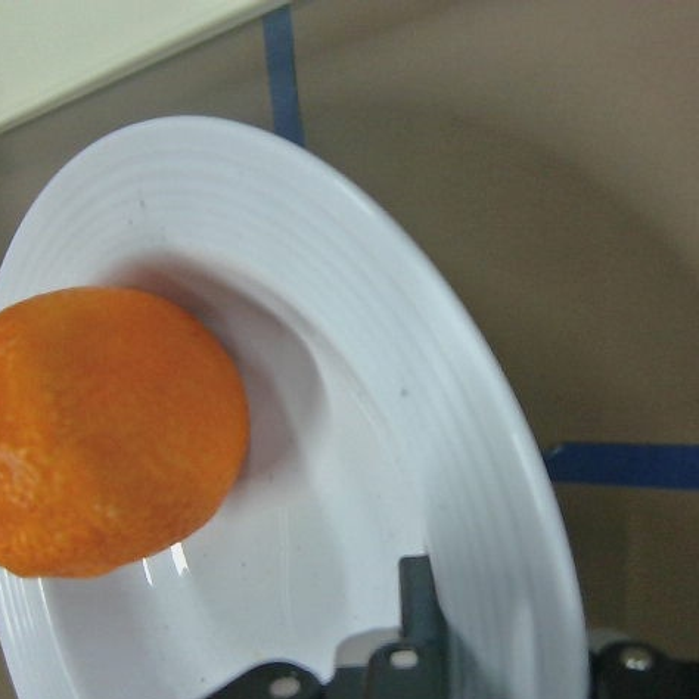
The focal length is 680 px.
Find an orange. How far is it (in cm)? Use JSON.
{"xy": [89, 434], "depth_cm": 13.3}
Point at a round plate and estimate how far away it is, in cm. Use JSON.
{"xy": [373, 472], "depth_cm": 16.0}
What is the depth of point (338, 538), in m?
0.172
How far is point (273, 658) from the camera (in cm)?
19.1
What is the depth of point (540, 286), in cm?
15.3
